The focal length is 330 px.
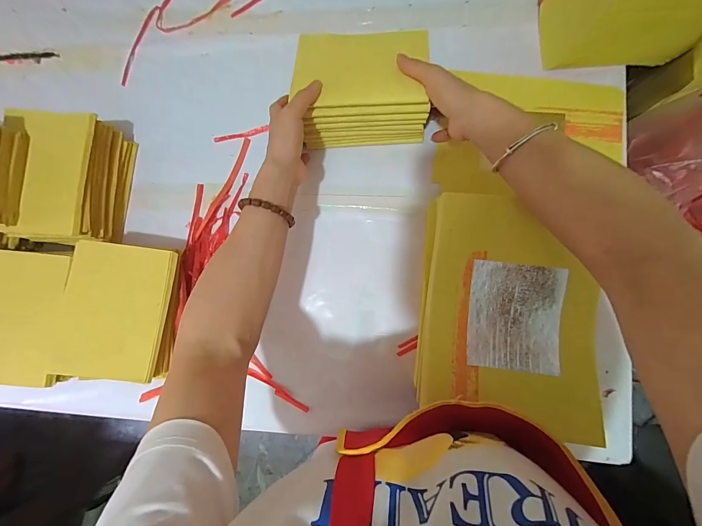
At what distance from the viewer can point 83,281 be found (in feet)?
1.734

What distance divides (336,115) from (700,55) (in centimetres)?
45.8

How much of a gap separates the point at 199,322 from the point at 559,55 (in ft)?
1.737

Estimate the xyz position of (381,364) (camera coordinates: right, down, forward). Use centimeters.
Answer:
(4.0, 13.5, 43.5)

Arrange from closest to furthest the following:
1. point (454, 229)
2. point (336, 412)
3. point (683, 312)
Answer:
point (683, 312)
point (454, 229)
point (336, 412)

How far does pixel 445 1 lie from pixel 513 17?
9.7 centimetres

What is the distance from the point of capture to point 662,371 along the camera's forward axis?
0.594 feet

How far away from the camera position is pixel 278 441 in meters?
0.487

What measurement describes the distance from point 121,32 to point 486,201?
0.636 m

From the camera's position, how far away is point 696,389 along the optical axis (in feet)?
0.543

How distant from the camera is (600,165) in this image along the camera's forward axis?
0.231m

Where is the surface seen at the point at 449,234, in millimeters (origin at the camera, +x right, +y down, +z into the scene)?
(102, -30, 337)

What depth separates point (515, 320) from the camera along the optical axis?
1.091ft

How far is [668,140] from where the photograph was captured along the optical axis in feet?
1.466

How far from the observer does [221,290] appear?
0.964 ft

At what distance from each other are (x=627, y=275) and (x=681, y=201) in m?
0.372

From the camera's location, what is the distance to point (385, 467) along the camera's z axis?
0.213 metres

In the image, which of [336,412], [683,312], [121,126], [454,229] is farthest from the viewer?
[121,126]

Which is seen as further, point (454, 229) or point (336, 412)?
point (336, 412)

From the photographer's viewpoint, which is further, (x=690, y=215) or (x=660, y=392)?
(x=690, y=215)

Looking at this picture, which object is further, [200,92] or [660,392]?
[200,92]

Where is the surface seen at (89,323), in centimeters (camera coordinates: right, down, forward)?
(-43.5, 10.0, 54.6)

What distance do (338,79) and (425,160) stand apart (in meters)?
0.152
